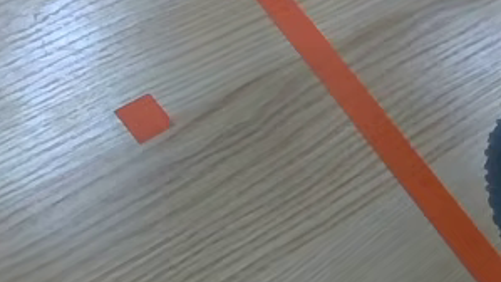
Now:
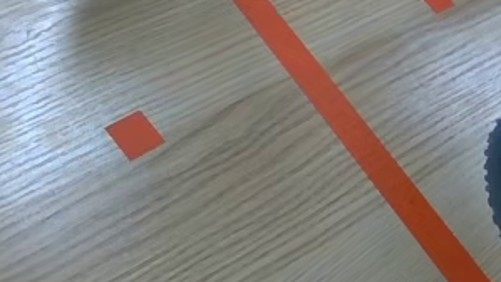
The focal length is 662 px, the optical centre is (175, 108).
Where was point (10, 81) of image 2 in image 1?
[18, 65]
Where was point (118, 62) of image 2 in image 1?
[126, 45]
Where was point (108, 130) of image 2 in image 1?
[117, 113]
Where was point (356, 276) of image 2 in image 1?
[368, 257]
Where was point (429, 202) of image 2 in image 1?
[443, 183]
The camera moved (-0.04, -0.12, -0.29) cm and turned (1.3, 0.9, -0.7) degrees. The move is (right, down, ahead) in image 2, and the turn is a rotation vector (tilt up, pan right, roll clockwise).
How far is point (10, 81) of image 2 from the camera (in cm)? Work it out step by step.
Match in image 1: (18, 65)
Lens distortion: small
With the camera's turn undone = (18, 65) rotated by (-1.3, -0.9, 0.7) degrees = (8, 78)
Parallax in y = 78 - 81 = -3 px, too small to triangulate
Depth ≈ 30.3 cm
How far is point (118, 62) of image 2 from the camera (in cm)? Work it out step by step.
Match in image 1: (126, 45)
Lens distortion: small
With the camera's turn undone = (126, 45) rotated by (-1.3, -0.9, 0.7) degrees = (116, 59)
Parallax in y = 59 - 62 = -3 px, too small to triangulate
Depth ≈ 32.1 cm
